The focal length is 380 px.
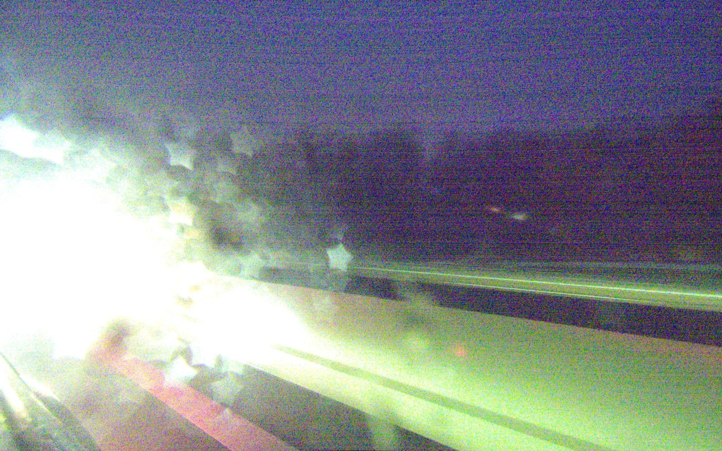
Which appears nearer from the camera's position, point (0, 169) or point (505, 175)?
point (0, 169)

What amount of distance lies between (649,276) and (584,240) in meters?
6.02

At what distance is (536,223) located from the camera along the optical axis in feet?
115

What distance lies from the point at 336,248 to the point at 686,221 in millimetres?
32511

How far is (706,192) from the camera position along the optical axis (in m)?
32.9

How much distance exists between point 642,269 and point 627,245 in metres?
4.55

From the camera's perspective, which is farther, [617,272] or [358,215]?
[358,215]

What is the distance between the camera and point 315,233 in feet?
166

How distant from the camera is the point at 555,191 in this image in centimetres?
3644

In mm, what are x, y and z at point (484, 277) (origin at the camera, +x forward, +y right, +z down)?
(18236, 6288, 2515)

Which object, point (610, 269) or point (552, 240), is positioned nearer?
point (610, 269)

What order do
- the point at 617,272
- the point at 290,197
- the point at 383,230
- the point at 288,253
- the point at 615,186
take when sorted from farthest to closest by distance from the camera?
the point at 290,197
the point at 288,253
the point at 383,230
the point at 615,186
the point at 617,272

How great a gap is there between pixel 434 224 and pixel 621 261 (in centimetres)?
1753

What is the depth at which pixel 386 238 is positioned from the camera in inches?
1693

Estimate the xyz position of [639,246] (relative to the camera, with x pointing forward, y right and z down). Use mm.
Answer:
(26677, 20176, 1524)

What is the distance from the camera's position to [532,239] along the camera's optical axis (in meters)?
33.9

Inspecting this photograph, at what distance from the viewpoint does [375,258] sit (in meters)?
40.4

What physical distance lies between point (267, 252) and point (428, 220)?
24419mm

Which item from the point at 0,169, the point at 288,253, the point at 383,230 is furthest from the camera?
the point at 288,253

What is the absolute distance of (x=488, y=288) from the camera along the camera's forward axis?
1372 centimetres

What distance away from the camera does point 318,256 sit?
45679 millimetres

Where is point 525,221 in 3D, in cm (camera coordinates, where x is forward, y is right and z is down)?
(3549, 1607, -30)

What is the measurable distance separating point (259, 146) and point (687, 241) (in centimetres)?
3258
